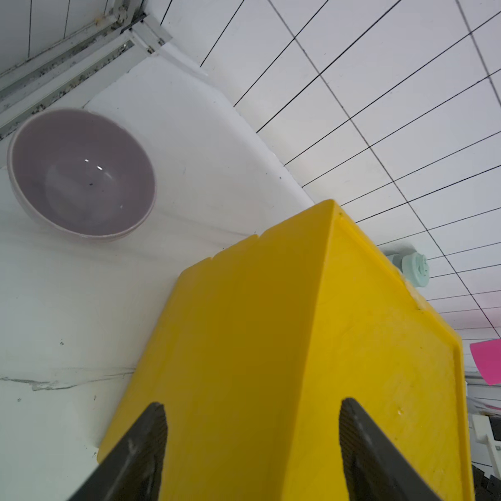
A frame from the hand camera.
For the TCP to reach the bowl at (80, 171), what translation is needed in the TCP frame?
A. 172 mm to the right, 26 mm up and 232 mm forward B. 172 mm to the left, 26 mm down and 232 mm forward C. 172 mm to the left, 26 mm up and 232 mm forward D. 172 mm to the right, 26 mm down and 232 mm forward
C. 172 mm to the left, 26 mm up and 232 mm forward
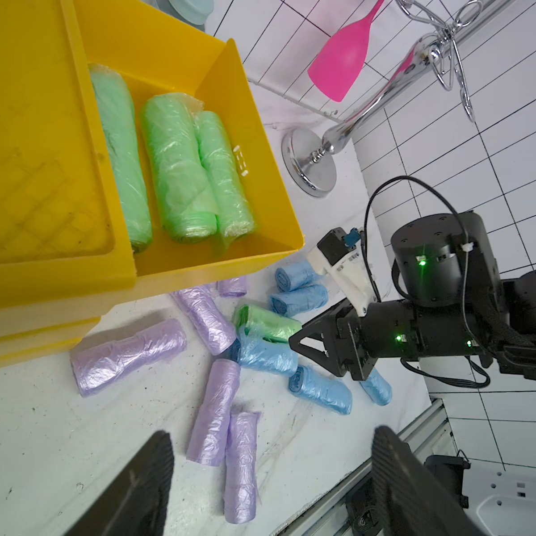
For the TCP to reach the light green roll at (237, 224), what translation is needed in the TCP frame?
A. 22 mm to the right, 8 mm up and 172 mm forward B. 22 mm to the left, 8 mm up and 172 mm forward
B. 22 mm to the left, 8 mm up and 172 mm forward
